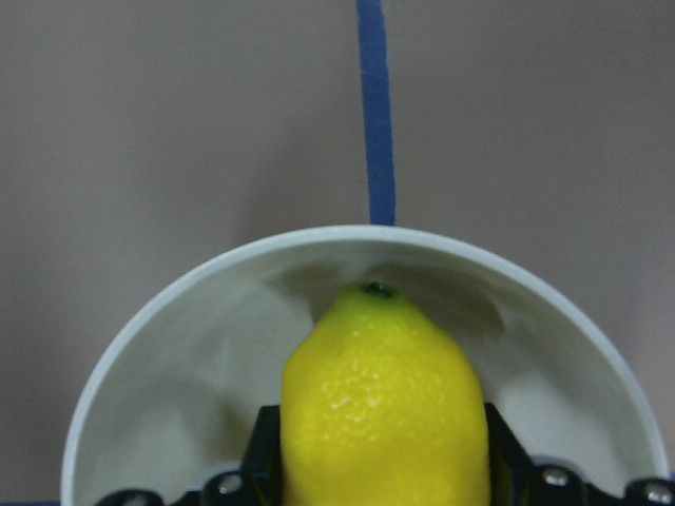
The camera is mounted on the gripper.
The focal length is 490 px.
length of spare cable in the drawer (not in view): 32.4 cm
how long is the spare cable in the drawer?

The spare cable is 32.4 cm long.

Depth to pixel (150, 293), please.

19.4 centimetres

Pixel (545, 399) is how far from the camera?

16.5 centimetres

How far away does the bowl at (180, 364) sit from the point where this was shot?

15.4 centimetres

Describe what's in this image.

A yellow lemon-like fruit is held between black gripper fingers over a white bowl, on a grey surface with a strip of blue tape.

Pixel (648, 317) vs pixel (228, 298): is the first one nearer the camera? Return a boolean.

false

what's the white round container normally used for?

It's normally used for holding food.

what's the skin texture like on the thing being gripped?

Bumpy and dimpled, slightly shiny

